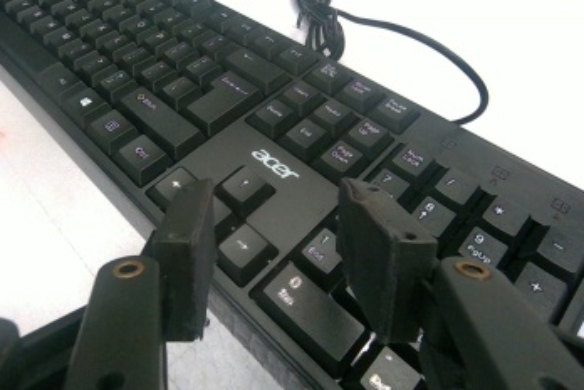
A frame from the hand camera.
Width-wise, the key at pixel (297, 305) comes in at 1.7 centimetres.
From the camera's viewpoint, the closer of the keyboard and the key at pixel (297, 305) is the key.
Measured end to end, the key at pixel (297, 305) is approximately 3.3 centimetres.
